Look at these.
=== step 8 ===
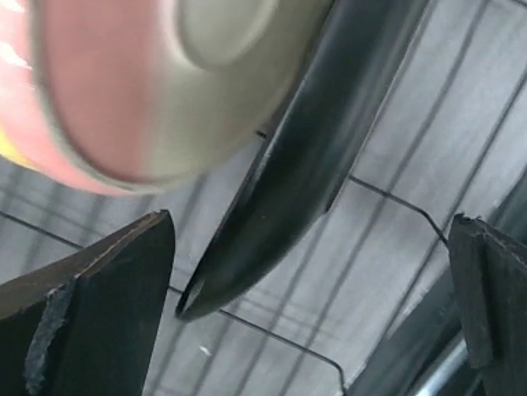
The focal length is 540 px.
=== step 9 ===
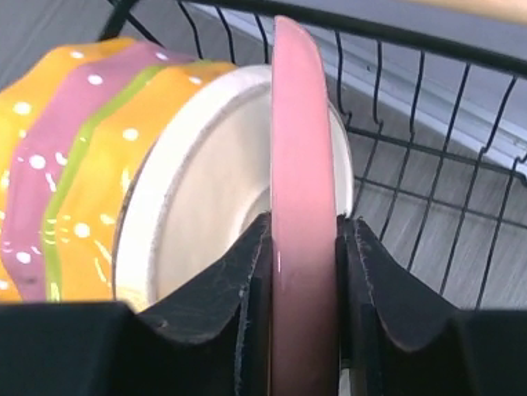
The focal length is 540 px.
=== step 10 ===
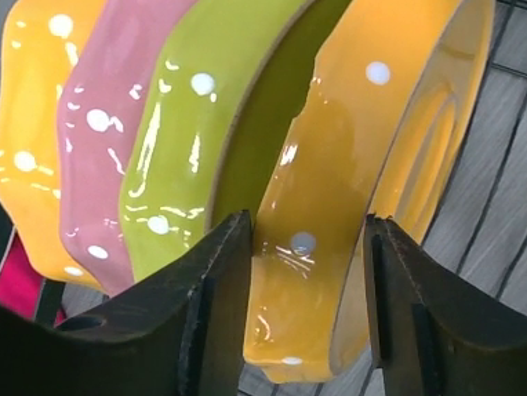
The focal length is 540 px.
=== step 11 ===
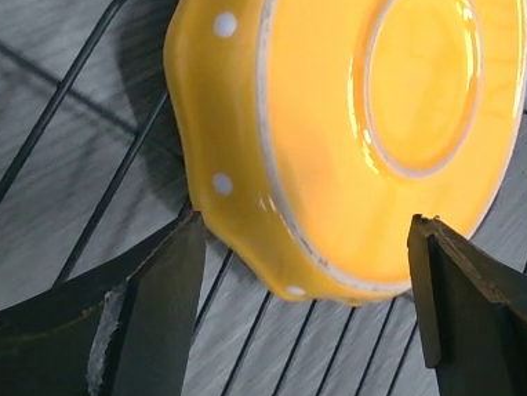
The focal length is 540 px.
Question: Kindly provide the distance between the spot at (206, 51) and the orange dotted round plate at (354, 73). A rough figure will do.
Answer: about 5 cm

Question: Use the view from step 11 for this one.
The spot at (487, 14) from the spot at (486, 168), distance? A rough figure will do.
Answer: about 7 cm

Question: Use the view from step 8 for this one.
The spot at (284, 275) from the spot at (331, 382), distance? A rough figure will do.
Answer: about 9 cm

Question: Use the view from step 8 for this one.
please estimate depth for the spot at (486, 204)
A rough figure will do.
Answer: about 34 cm

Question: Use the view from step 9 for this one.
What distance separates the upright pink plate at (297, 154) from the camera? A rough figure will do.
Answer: about 13 cm

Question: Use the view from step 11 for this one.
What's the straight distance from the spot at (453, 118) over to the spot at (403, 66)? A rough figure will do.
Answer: about 4 cm

